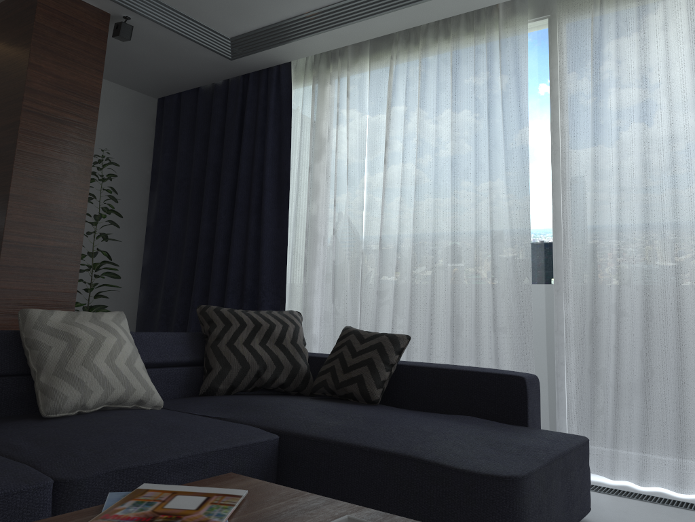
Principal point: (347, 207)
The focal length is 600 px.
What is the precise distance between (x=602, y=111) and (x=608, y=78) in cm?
21

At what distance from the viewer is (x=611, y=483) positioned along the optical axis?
9.18 ft

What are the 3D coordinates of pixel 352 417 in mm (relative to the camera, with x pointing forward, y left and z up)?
(2319, -20, -812)

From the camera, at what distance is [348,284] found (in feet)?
12.9

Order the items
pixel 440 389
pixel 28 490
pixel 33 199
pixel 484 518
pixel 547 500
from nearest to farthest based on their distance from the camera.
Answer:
pixel 28 490
pixel 484 518
pixel 547 500
pixel 440 389
pixel 33 199

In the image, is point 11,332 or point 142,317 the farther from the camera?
point 142,317

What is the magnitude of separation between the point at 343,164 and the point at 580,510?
8.42 ft

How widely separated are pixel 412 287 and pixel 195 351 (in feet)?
4.34

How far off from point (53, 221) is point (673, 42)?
3.46 meters

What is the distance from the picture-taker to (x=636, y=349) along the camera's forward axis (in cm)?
286

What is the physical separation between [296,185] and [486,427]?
2469 millimetres

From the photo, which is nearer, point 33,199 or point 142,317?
point 33,199

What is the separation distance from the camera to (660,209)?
2.90 meters

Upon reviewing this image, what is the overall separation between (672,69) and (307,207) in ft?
7.68

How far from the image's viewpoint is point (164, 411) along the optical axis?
2.36 metres

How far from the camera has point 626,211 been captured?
2.98 meters

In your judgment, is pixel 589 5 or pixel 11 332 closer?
pixel 11 332

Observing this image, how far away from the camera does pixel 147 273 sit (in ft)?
16.4

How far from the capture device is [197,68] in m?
4.64

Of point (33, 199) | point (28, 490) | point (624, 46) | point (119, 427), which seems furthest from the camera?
point (33, 199)

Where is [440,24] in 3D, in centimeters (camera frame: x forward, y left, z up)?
(385, -59, 117)

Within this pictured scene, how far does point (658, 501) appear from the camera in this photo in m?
2.56

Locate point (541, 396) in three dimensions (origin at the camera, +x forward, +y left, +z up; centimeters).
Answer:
(320, -104, -101)
